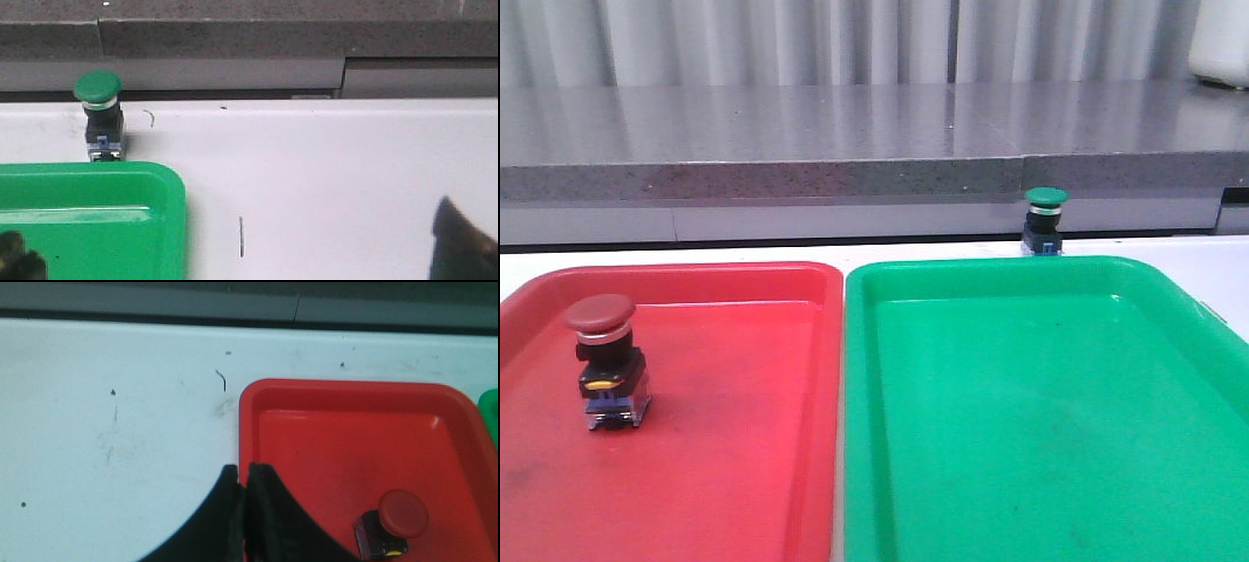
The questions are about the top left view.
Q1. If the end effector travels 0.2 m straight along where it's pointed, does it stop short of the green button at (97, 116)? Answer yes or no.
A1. yes

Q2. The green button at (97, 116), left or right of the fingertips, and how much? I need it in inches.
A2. 4.2 in left

